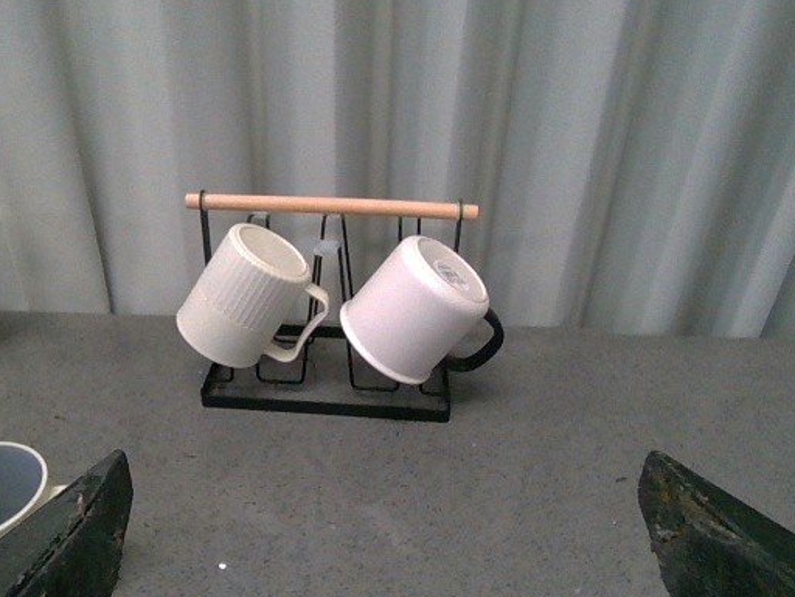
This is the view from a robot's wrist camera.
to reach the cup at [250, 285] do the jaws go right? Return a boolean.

false

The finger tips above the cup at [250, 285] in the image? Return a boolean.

False.

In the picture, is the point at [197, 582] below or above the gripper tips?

Below.

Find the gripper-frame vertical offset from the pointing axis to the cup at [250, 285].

Down 144 mm.

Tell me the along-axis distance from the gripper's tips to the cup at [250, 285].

Approximately 359 mm.

